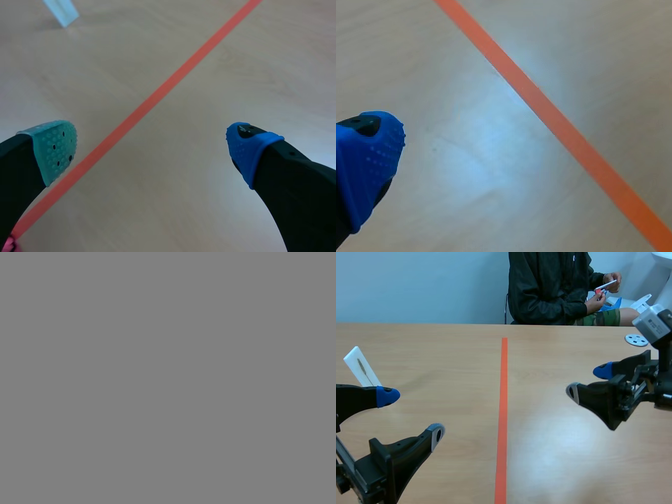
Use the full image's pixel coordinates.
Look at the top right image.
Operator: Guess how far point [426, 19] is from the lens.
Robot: 39.2 centimetres
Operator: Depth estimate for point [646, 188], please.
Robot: 30.5 centimetres
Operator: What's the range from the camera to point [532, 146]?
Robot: 32.1 centimetres
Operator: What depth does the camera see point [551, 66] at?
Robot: 36.6 centimetres
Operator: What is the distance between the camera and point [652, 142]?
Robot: 32.7 centimetres
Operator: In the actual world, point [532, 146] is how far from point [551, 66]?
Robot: 8.8 centimetres
